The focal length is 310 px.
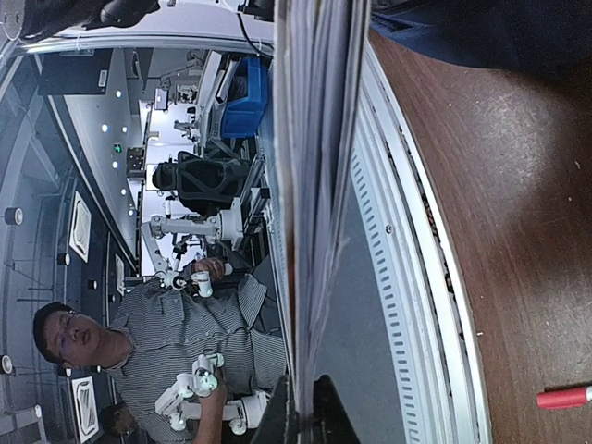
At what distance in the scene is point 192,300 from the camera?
3.141 feet

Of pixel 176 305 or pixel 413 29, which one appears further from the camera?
pixel 176 305

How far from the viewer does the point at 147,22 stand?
1.945 feet

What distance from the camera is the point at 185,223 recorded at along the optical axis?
1.075 m

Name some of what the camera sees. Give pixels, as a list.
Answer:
- booklet (314,139)

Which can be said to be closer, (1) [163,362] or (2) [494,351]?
(2) [494,351]

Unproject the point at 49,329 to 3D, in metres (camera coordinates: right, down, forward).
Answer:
(-0.722, 0.315, 0.661)

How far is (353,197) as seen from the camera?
1.381 feet

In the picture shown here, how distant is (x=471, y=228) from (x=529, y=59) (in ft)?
0.489

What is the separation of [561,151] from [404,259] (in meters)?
0.198

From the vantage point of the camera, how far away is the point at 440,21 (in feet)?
0.528

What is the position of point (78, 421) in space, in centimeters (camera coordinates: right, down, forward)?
(-281.3, 254.2, 268.8)

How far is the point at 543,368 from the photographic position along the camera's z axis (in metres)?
0.166

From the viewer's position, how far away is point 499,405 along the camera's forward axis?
19.8cm

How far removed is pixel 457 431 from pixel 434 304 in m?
0.137

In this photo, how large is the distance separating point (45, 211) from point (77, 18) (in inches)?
170.94

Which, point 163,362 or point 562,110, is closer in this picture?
point 562,110

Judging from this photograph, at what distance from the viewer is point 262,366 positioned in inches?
34.29
